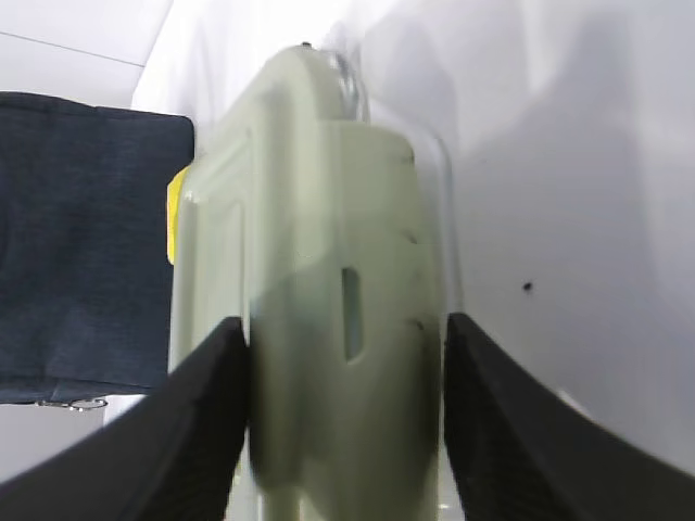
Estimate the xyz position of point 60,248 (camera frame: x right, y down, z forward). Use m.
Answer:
(-0.206, 0.005, 0.382)

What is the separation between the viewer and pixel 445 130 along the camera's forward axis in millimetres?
161

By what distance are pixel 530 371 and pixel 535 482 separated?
0.061 metres

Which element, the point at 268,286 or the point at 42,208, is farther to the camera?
the point at 42,208

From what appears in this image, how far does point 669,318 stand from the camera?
0.322 feet

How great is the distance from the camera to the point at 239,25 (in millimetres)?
368

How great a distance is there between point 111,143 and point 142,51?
426 millimetres

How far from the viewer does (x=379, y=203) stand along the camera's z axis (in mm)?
101

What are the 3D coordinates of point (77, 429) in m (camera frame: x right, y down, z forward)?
(-0.570, 0.395, 1.124)

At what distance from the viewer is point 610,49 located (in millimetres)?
114

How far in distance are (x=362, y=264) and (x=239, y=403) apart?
3.7 centimetres

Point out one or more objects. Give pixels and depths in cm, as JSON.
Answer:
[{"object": "lid", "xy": [327, 240], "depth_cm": 9.8}]

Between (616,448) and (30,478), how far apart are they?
2.88 inches

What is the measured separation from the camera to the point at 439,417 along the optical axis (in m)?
0.109

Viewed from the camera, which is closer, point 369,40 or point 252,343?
point 252,343

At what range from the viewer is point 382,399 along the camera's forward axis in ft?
0.321

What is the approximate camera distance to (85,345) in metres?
0.392

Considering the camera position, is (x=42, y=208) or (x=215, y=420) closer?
(x=215, y=420)
